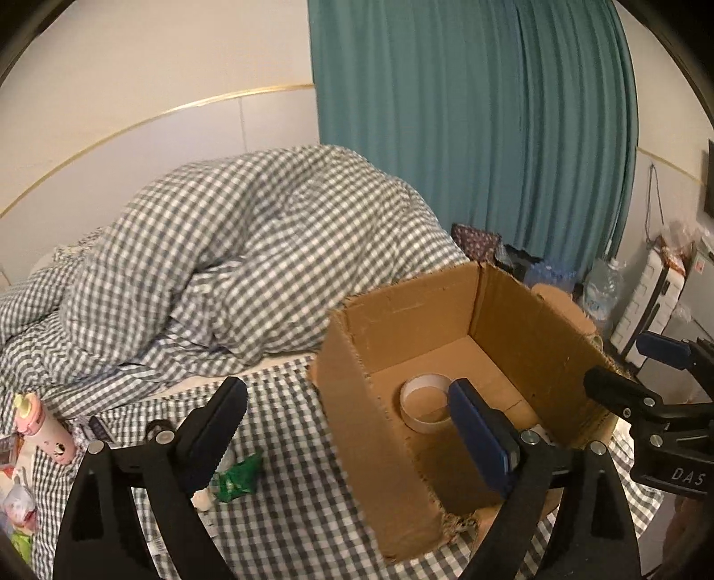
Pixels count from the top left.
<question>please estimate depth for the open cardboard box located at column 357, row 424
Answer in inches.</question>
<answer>It's about 9.8 inches away.</answer>
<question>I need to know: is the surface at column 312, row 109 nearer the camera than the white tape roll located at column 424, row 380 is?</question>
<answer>No.</answer>
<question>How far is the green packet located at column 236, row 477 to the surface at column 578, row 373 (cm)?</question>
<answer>About 42.8 centimetres apart.</answer>
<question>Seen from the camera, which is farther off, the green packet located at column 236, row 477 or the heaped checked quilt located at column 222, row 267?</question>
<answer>The heaped checked quilt is the farther one.</answer>
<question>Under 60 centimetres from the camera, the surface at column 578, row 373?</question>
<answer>Yes.</answer>
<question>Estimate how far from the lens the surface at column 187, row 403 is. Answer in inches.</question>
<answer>15.3 inches from the camera.</answer>
